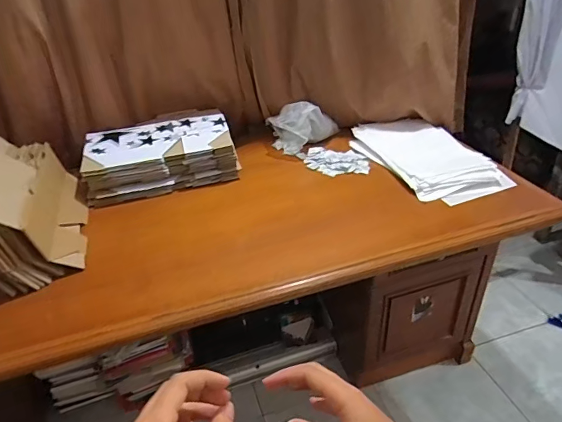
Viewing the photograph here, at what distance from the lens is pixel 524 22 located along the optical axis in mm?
1504

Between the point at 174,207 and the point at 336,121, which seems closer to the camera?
the point at 174,207

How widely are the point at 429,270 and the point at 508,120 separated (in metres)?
0.725

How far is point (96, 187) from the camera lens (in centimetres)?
120.4

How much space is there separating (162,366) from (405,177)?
39.34 inches

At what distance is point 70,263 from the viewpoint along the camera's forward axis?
97.2cm

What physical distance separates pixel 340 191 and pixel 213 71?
0.576 m

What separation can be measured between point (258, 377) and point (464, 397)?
711 millimetres

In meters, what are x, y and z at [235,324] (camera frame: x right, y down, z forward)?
(-0.175, 0.426, 1.621)

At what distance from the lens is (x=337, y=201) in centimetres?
129.7

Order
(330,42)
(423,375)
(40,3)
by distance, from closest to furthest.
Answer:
1. (40,3)
2. (330,42)
3. (423,375)

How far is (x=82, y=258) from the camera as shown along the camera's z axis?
100.1cm

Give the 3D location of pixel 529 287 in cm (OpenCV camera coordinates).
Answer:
(108.4, 33.3, 194.6)

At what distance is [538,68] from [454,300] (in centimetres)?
84.9

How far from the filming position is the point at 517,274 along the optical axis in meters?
1.987

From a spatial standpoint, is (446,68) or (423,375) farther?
(423,375)

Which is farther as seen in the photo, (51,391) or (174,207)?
(51,391)

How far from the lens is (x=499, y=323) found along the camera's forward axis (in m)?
1.838

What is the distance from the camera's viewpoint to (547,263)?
2.064 metres

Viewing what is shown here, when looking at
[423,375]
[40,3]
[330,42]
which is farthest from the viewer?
[423,375]

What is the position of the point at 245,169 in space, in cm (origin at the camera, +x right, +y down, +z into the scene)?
(-11.3, -13.0, 133.9)

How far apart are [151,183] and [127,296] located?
411 millimetres

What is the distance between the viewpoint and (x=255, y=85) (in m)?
1.436
